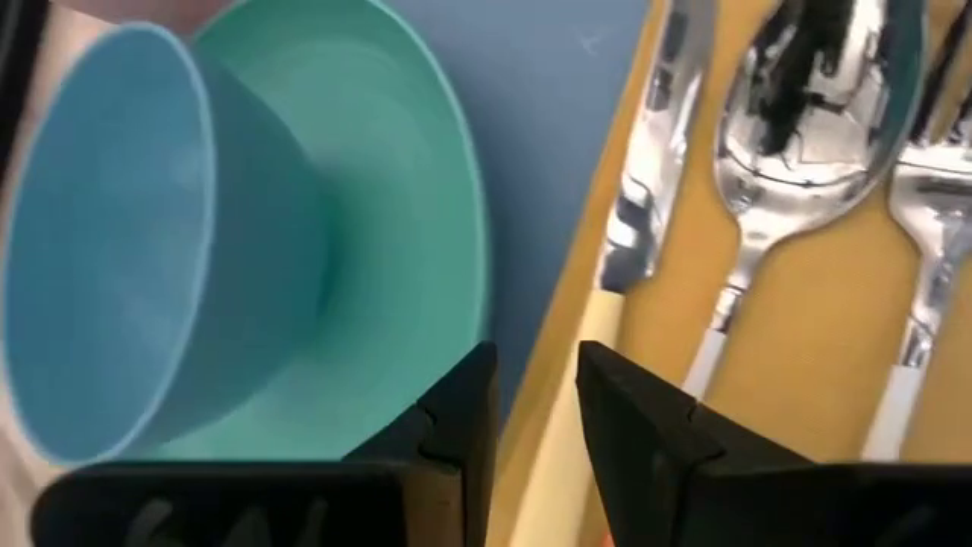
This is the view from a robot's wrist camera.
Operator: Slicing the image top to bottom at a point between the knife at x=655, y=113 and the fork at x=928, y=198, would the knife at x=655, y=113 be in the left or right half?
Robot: left
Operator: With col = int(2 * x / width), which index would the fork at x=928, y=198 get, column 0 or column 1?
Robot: column 1
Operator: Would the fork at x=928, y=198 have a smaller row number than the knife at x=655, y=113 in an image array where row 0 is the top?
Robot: no
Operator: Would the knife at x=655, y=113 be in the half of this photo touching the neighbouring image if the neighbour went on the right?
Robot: yes
